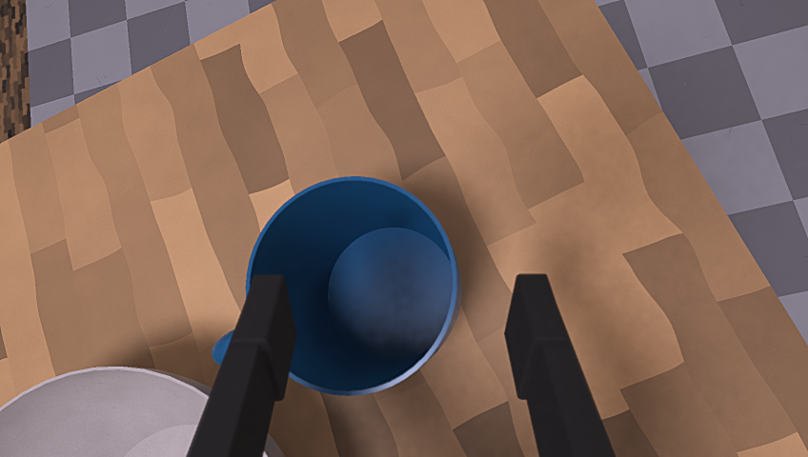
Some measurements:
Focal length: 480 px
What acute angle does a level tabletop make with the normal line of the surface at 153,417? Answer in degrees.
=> 43 deg
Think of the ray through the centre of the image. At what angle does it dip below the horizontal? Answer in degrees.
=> 76 deg
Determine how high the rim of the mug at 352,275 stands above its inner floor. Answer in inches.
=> 3 inches
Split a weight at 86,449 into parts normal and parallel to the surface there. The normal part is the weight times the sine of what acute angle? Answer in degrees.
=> 40 deg
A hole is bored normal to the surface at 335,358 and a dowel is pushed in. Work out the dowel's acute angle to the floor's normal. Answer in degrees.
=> 87 deg
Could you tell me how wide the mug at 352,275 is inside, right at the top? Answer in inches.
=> 3 inches
